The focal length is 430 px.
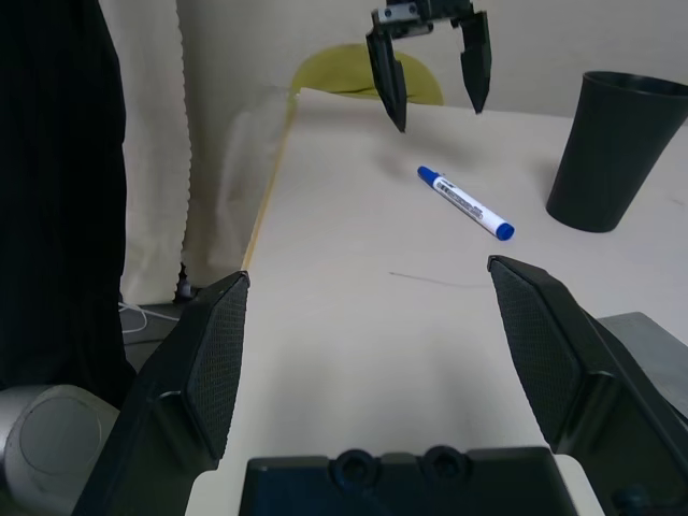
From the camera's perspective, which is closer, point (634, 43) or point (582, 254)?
point (582, 254)

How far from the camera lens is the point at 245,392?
204mm

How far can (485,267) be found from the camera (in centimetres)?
30.9

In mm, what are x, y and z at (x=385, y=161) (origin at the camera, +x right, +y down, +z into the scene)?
(50, -101, 452)

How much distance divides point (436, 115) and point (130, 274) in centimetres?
89.4

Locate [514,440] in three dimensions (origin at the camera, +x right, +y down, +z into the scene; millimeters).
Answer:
(81, 85, 193)

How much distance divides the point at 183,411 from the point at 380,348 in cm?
16.5

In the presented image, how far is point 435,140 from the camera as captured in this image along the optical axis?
0.52 m

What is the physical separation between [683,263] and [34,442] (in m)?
0.49

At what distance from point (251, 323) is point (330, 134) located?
1.057ft

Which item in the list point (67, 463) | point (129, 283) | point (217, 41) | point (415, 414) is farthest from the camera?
point (129, 283)

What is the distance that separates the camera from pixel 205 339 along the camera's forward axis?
3.64 inches

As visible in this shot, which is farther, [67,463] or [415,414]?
[67,463]

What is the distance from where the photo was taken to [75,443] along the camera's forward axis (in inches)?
11.66

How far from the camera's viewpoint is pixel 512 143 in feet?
1.75

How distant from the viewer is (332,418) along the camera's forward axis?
196mm

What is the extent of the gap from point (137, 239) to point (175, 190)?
16.9 cm

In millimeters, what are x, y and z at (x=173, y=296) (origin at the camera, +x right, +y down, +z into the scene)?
(-460, 112, 1172)

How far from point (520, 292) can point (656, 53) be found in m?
1.22

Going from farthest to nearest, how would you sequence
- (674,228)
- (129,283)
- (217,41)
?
(129,283)
(217,41)
(674,228)

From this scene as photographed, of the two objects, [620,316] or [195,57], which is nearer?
[620,316]

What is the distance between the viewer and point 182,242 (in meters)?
1.11

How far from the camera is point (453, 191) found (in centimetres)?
38.5
